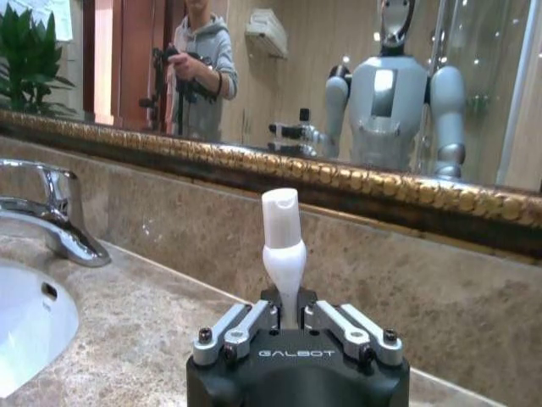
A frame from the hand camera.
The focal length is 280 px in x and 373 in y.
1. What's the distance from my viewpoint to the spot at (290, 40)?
2876 mm.
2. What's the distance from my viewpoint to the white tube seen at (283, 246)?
206 mm.
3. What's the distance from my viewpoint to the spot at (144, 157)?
501 mm.
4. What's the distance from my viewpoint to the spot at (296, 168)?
371 mm.
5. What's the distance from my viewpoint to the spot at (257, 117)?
2757 mm.
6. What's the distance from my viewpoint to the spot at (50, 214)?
453 mm.
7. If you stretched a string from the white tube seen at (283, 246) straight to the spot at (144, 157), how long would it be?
391 mm.
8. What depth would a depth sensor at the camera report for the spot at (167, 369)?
290 mm.
